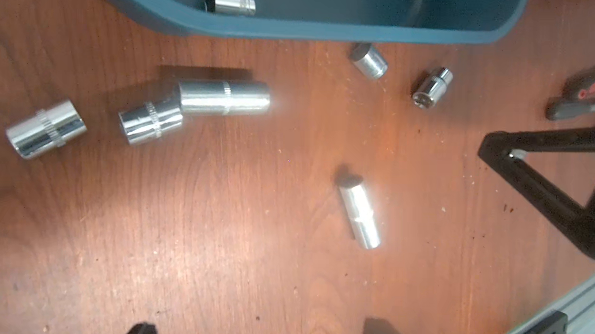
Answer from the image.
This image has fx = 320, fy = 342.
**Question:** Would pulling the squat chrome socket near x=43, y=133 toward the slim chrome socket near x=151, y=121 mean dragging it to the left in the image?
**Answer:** No.

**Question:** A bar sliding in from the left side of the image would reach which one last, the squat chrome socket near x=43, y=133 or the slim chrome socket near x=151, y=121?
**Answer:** The slim chrome socket.

